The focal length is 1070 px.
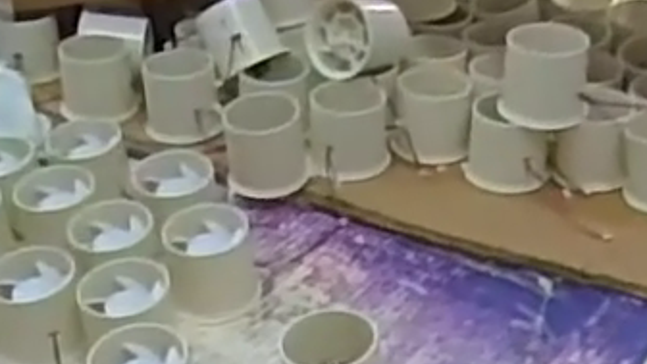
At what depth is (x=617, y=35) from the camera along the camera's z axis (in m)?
0.786

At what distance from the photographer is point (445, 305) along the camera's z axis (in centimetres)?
63.3

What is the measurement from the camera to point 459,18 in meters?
0.840

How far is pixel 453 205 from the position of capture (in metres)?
0.703

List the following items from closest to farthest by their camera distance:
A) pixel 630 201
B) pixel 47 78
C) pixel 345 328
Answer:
pixel 345 328 < pixel 630 201 < pixel 47 78

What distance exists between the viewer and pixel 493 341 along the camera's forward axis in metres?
0.600

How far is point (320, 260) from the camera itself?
68.1 centimetres

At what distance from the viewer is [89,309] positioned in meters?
0.590

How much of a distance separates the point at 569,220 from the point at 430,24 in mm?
228

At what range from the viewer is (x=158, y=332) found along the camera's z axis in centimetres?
57.0

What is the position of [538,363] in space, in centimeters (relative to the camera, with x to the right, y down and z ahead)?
(11.7, 9.9, 57.9)

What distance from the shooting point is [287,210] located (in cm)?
72.1

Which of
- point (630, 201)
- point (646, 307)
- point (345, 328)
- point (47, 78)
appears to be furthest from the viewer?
point (47, 78)

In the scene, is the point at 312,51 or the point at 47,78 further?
the point at 47,78

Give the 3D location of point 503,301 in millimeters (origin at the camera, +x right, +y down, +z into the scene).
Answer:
(107, 71, 632)

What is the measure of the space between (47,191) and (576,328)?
340 millimetres

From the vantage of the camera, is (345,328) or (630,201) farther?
(630,201)

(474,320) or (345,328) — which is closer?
(345,328)

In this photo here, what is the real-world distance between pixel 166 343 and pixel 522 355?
0.195 metres

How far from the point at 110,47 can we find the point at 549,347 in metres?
0.407

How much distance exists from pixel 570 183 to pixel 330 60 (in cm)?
18.5

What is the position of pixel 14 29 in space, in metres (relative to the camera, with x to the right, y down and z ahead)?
(-0.240, -0.118, 0.844)

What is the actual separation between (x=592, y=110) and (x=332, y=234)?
0.184 metres
